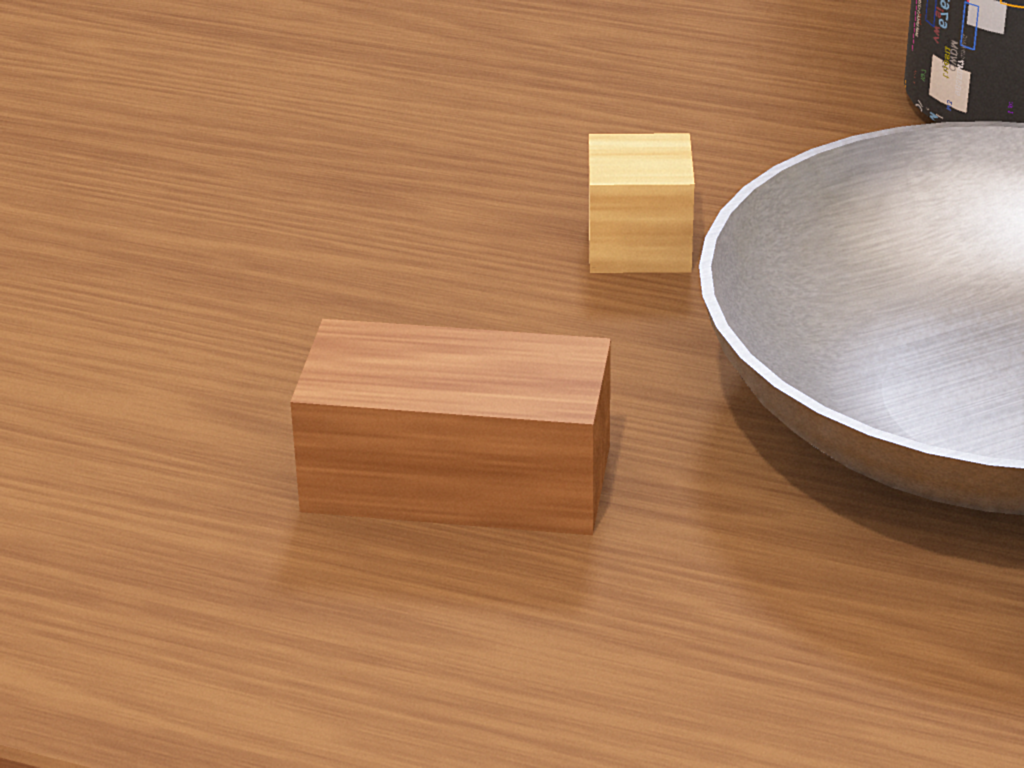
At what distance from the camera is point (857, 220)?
2.281ft

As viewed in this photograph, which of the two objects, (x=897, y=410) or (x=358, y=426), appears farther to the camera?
(x=897, y=410)

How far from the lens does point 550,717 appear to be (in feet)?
1.829

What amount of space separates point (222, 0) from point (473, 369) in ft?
1.012

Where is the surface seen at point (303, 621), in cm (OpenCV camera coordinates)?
(-5.1, 5.8, 58.7)

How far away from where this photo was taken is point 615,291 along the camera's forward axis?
2.321 feet

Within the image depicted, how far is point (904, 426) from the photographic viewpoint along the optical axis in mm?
643

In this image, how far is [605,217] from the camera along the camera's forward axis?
2.313 feet

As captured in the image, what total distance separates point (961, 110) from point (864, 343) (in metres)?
0.127

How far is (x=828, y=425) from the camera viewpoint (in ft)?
1.915

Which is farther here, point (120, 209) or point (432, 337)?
point (120, 209)

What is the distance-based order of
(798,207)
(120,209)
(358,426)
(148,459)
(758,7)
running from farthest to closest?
(758,7) > (120,209) > (798,207) > (148,459) > (358,426)

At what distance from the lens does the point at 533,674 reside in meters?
0.570

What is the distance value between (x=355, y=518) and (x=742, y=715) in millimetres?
121

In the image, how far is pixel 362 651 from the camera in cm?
57.8

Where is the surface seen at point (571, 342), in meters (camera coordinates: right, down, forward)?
(0.016, -0.011, 0.623)

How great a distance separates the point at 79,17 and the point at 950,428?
38.1 cm
